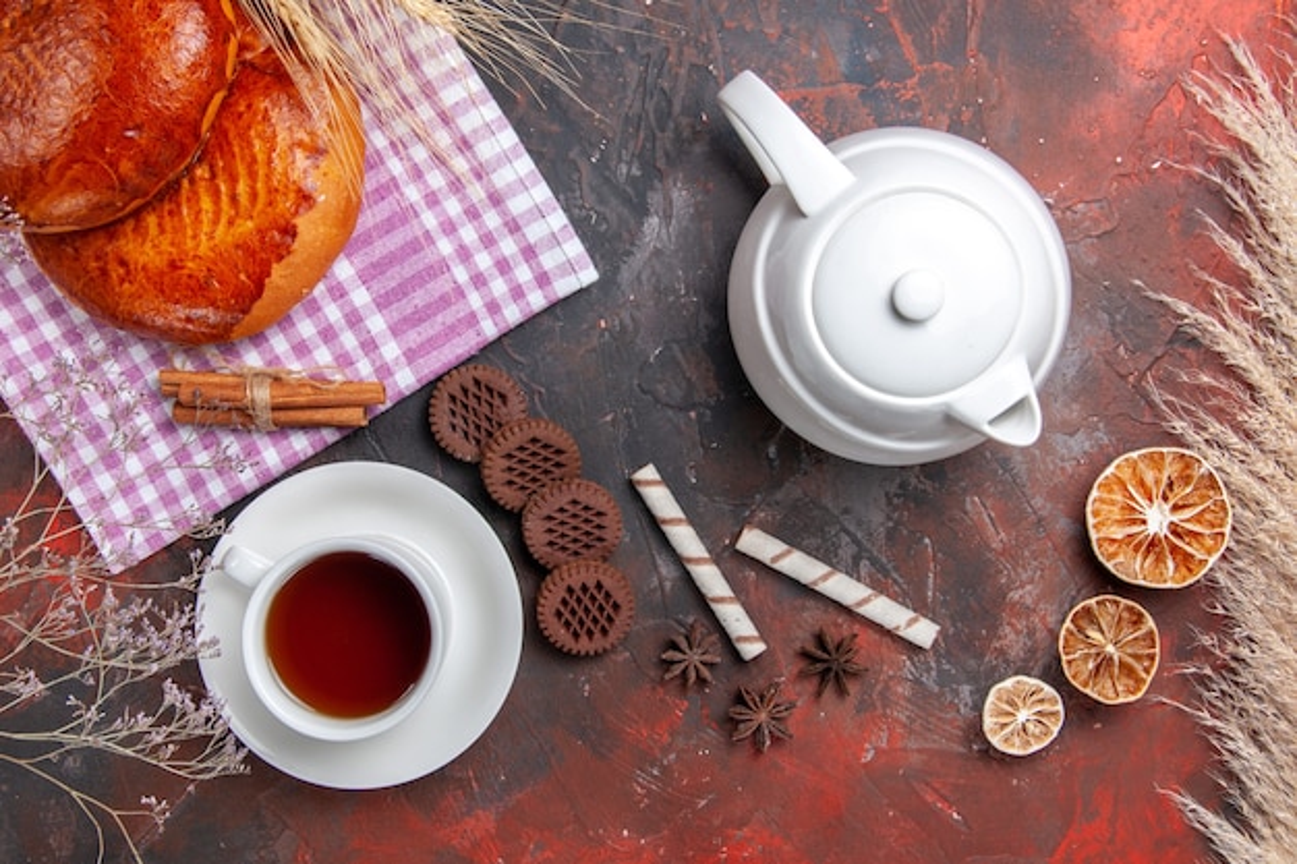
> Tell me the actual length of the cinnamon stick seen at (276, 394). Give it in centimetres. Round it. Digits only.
10
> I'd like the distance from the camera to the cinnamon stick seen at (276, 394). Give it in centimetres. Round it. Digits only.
83
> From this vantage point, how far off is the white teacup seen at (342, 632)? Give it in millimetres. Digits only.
824
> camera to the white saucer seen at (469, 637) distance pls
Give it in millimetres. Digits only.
837
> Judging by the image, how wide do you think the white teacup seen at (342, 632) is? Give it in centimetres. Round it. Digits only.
9
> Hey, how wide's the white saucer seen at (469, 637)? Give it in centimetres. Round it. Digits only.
14
